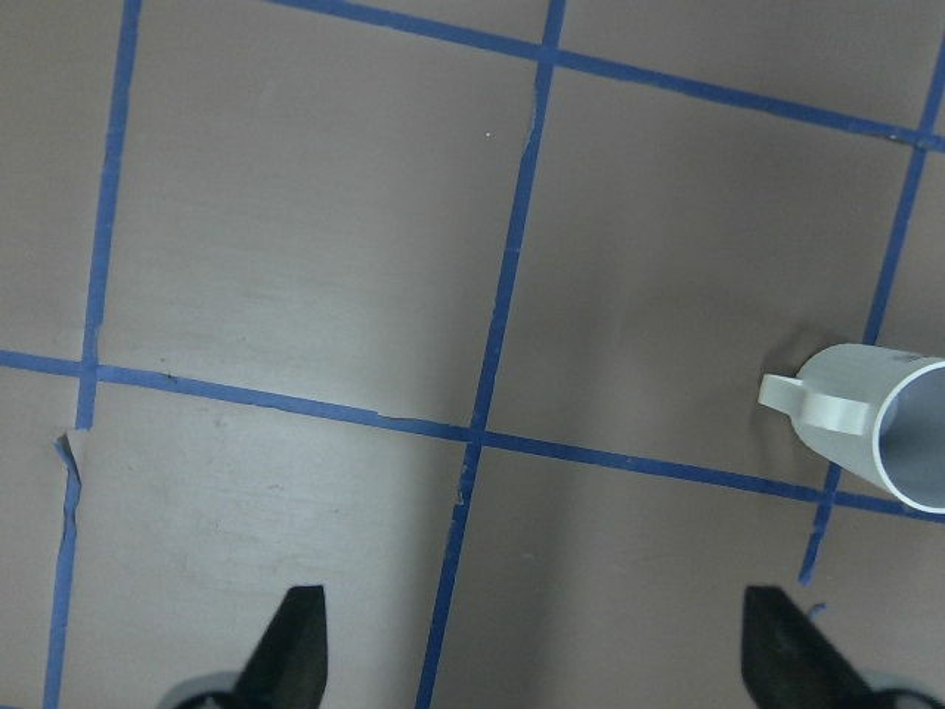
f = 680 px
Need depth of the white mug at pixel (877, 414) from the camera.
35.9cm
